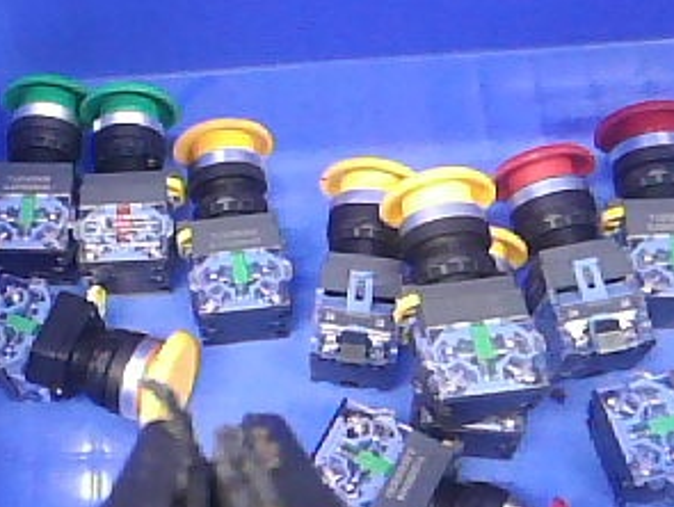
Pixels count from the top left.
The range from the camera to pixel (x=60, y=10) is 42 cm.
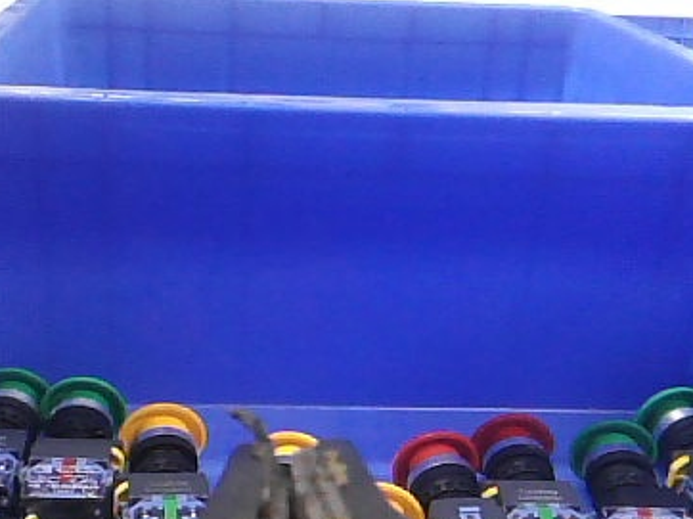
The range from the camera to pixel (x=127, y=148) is 41 cm.
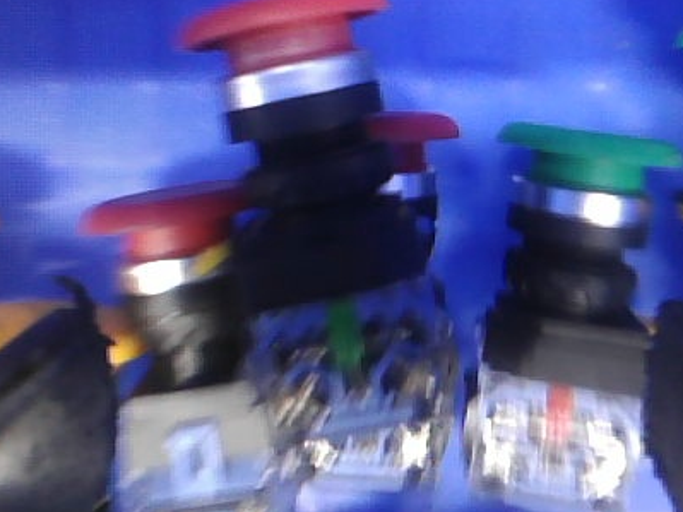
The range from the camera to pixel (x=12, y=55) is 20 cm.
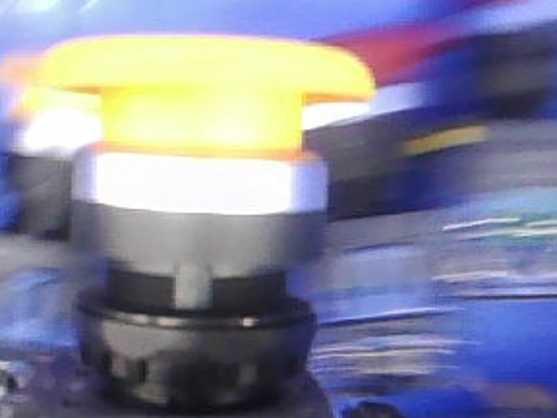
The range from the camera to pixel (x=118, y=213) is 10 cm.
